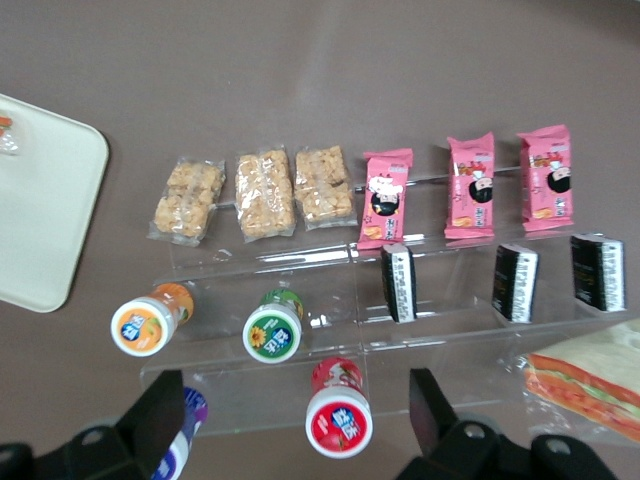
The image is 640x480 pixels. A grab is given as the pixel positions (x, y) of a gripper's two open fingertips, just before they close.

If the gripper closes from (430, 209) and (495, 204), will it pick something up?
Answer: Yes

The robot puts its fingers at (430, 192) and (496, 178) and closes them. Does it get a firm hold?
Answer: Yes

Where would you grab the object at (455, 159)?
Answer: [[432, 191], [494, 187]]

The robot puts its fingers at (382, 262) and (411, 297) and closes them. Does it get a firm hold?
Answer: No

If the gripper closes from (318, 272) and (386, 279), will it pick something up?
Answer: No

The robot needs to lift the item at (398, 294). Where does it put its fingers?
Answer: [[374, 282], [419, 277]]

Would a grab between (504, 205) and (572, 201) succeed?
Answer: Yes

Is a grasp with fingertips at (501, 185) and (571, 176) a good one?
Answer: Yes

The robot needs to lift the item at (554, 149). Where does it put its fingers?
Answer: [[502, 197], [572, 188]]

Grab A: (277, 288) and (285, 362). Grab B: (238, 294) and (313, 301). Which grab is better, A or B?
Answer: A

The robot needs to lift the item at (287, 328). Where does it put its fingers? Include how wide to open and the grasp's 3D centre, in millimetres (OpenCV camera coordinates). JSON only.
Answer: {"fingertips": [[241, 313], [309, 339]], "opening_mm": 76, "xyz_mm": [-50, 89, 398]}

